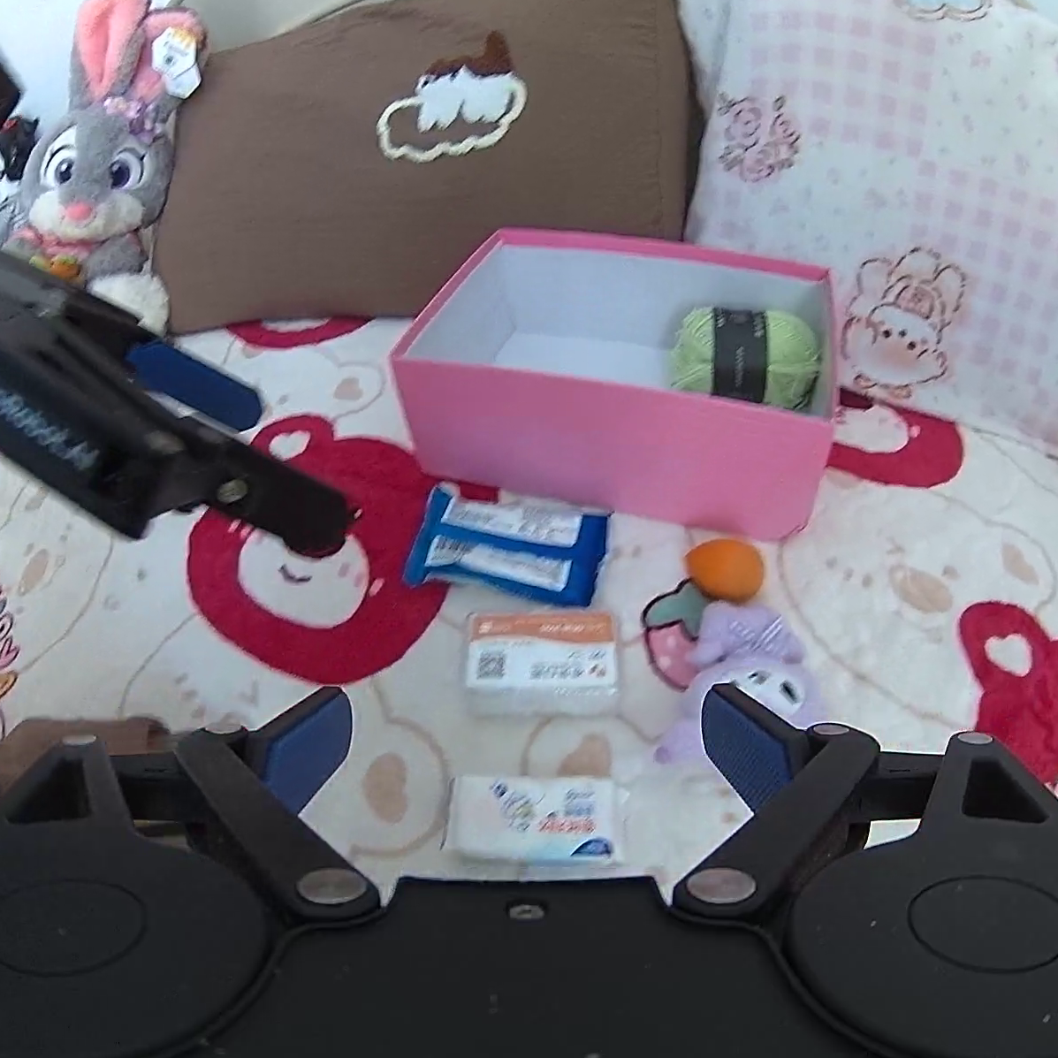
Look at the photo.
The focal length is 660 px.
- How long does the blue wipes pack measure from end to end?
- Around 4.8 inches.
- Tell me how far into the scene the pink box sits, measured from the camera.
- Around 15.0 inches.
- Which is further into the scene, the blue wipes pack or the rabbit plush seen at (x=96, y=180)?
- The rabbit plush.
